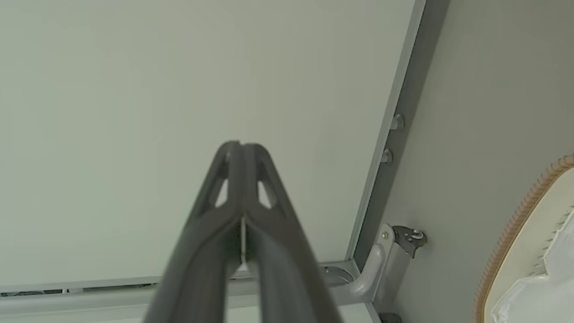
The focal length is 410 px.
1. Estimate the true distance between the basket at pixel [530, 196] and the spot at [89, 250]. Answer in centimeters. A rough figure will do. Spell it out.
Eighty-two centimetres.
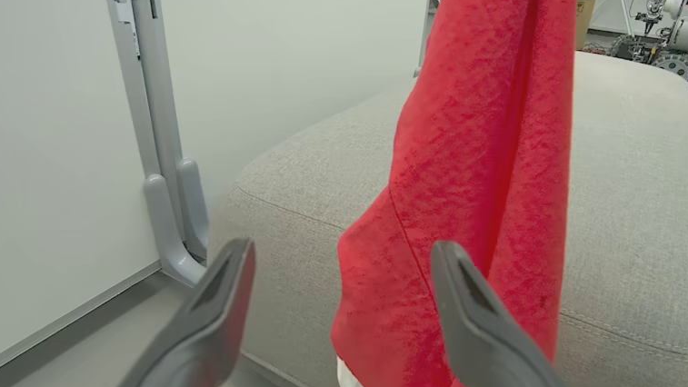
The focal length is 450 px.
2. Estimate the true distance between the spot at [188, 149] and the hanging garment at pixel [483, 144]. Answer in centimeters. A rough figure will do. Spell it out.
Sixty-six centimetres.
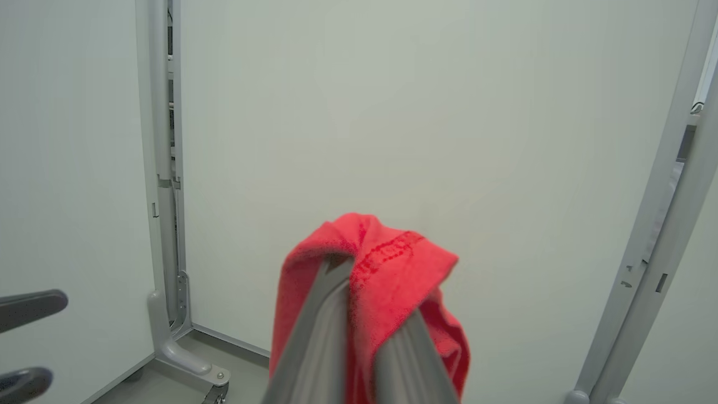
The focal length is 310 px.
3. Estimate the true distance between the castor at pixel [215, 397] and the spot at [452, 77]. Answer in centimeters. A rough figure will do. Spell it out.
Eighty-five centimetres.
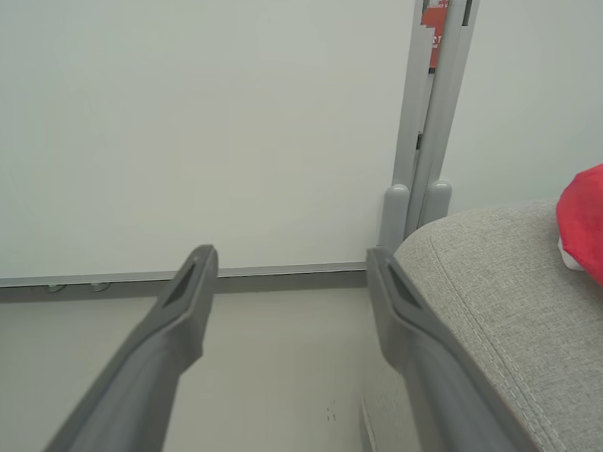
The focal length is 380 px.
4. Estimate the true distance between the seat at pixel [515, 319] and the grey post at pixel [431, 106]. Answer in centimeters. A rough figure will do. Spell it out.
Forty centimetres.
